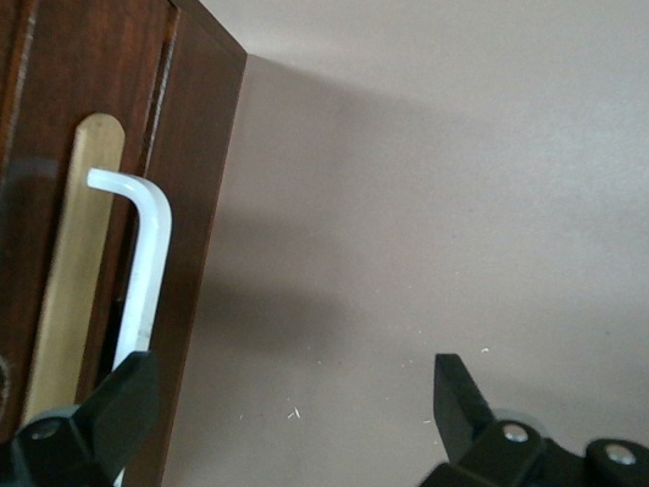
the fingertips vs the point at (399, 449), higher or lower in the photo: Higher
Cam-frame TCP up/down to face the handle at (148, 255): Up
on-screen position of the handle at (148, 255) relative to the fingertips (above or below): Above
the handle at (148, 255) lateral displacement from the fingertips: Left by 0.055 metres
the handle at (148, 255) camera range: 0.174 metres
